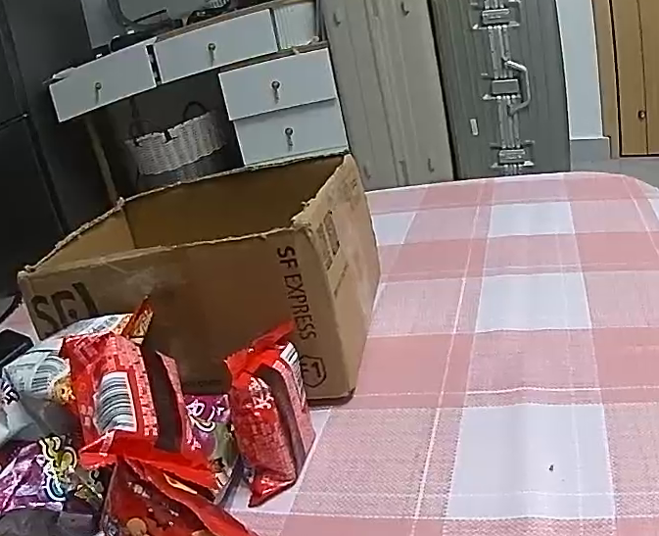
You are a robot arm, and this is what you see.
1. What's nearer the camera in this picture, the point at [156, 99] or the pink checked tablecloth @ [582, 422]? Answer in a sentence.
Checking the point at [156, 99] against the pink checked tablecloth @ [582, 422], the one with less depth is the pink checked tablecloth @ [582, 422].
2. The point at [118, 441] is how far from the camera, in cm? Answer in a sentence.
The point at [118, 441] lies at roughly 22.5 cm from the camera.
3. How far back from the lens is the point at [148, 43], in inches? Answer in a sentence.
The estimated depth of the point at [148, 43] from the camera is 69.5 in.
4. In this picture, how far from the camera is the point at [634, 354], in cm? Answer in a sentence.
The point at [634, 354] lies at roughly 31.1 cm from the camera.
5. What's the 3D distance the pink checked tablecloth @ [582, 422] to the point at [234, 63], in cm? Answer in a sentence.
From the pink checked tablecloth @ [582, 422] to the point at [234, 63] it is 171.1 cm.
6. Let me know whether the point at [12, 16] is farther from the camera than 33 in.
yes
